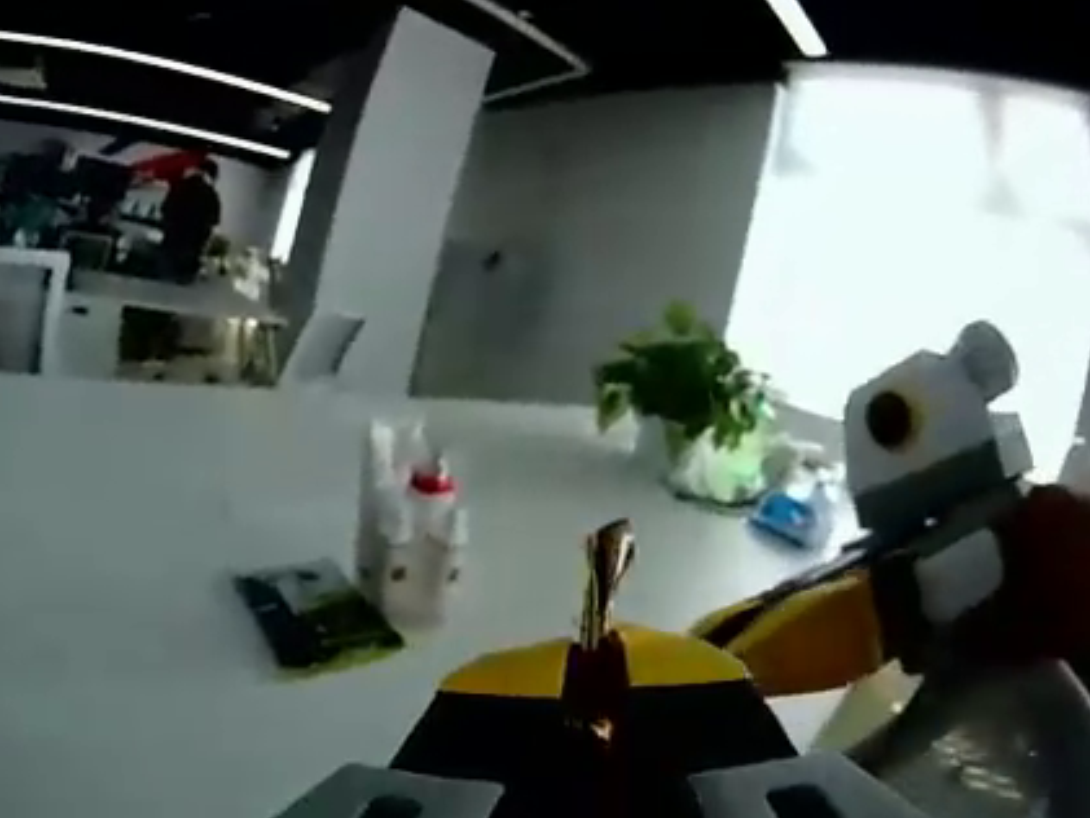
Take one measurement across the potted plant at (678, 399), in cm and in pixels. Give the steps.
Real size ≈ 33.4 cm
Edges: (622, 342), (728, 449)
Apparent size = √((728 - 622)² + (449 - 342)²) = 151 px
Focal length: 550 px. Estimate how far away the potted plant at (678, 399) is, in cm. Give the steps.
Depth = focal length · real size / apparent size = 550 · 33.4 / 151 = 121.7 cm
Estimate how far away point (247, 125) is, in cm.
469.7
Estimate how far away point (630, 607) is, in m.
0.58
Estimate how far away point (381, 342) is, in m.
3.00
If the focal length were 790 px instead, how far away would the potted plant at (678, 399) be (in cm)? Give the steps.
Depth = focal length · real size / apparent size = 790 · 33.4 / 151 = 174.7 cm
